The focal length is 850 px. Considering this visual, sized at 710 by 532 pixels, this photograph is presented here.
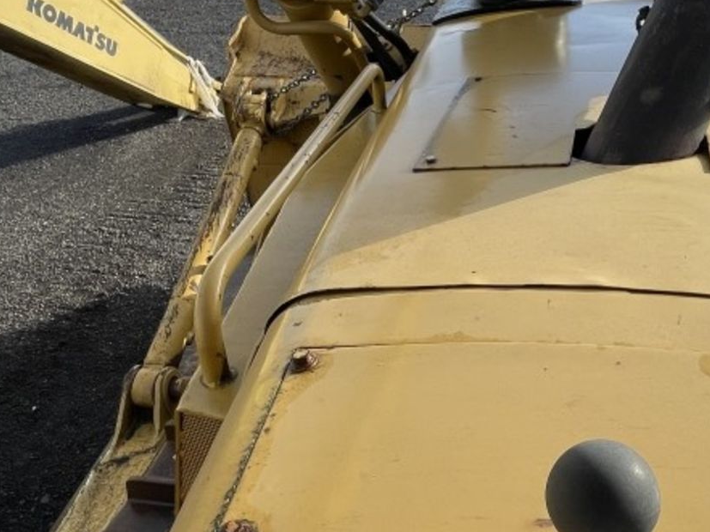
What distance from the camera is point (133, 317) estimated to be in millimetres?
5582

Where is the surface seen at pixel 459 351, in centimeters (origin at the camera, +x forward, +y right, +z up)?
(157, 20, -16)

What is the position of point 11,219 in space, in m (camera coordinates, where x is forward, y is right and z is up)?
(7.21, -2.68, 0.38)

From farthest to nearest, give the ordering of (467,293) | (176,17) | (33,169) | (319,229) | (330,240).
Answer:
(176,17) → (33,169) → (319,229) → (330,240) → (467,293)

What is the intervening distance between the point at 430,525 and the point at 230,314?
1.20 m

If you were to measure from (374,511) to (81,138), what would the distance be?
808 centimetres

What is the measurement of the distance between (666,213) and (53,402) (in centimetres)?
388

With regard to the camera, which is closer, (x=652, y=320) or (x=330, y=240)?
(x=652, y=320)

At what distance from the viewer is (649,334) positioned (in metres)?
1.51

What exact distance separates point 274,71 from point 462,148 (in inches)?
121

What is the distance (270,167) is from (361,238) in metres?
2.64

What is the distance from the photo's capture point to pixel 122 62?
24.9 ft

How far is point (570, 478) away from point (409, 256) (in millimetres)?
1169

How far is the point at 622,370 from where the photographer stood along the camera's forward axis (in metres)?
1.44

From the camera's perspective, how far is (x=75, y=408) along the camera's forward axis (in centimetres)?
478

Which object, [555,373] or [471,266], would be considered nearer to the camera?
[555,373]

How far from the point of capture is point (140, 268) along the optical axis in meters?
6.19

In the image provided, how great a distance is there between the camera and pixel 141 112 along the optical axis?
30.2ft

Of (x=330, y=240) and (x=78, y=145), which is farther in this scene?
(x=78, y=145)

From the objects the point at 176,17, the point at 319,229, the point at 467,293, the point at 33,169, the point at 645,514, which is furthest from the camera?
the point at 176,17

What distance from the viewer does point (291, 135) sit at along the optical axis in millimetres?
4377

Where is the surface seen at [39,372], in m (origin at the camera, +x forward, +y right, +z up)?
(5.14, -1.76, -0.60)

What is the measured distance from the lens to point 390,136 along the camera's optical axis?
8.42 ft
